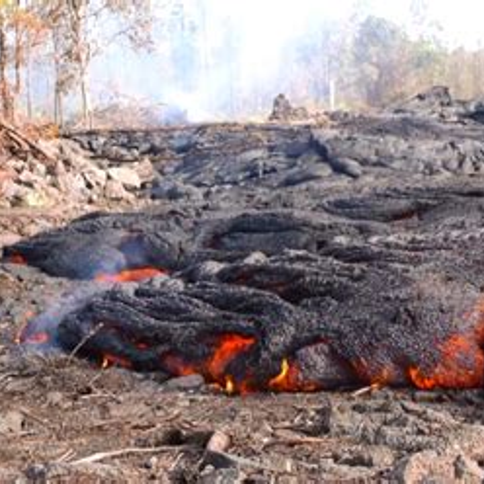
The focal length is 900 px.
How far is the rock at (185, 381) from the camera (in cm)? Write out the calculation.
Endpoints: (167, 386), (204, 380)
Physical span ≈ 21.4 cm
Span in pixels = √((204 − 167)² + (386 − 380)²) = 37 px
Depth = focal length × physical span / span in pixels = 900 × 21.4 / 37 = 520.5 cm
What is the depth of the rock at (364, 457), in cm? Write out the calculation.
Endpoints: (341, 456), (395, 456)
Physical span ≈ 20.6 cm
Span in pixels = 395 − 341 = 54 px
Depth = focal length × physical span / span in pixels = 900 × 20.6 / 54 = 343.3 cm
